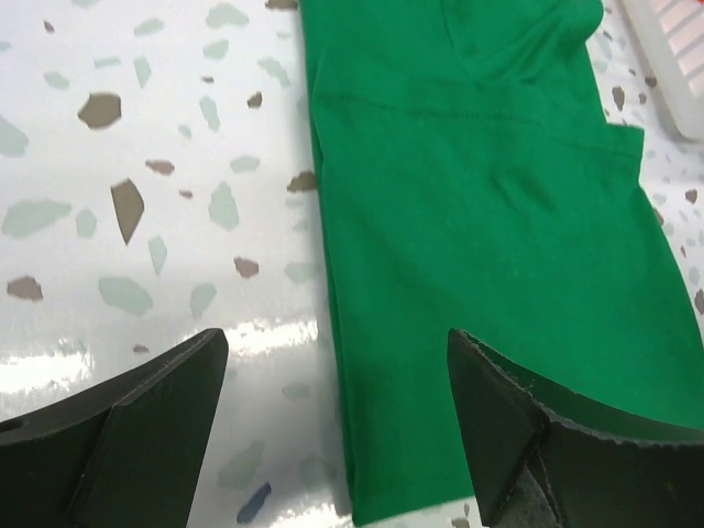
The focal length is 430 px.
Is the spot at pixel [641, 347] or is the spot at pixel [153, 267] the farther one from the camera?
the spot at pixel [641, 347]
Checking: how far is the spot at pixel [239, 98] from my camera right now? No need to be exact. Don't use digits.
twenty-one centimetres
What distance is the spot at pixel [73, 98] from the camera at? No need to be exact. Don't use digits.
seventeen centimetres
